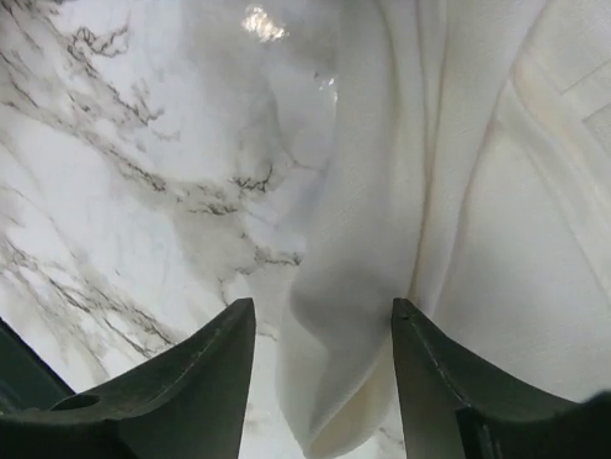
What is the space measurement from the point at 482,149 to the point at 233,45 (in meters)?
0.091

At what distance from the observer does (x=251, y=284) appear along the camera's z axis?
202 mm

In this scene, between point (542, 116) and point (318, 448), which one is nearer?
point (542, 116)

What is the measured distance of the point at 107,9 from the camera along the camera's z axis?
0.191 m

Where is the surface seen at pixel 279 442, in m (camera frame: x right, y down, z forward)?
(-0.012, 0.101, 0.228)

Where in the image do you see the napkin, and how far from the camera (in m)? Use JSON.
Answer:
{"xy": [351, 318], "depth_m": 0.158}

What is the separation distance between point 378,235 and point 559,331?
0.065 meters

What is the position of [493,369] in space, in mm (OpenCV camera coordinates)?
(35, 26, 87)

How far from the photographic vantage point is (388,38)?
0.140 metres

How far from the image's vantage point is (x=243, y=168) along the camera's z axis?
7.25 inches

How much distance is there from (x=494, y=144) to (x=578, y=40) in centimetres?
3.3

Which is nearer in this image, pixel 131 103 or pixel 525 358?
pixel 525 358

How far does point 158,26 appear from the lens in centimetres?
18.2

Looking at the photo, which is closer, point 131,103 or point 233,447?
point 233,447

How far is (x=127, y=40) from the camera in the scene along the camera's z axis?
191 millimetres

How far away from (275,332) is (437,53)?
126 mm

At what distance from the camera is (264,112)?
0.564 ft

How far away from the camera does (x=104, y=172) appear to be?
0.728ft
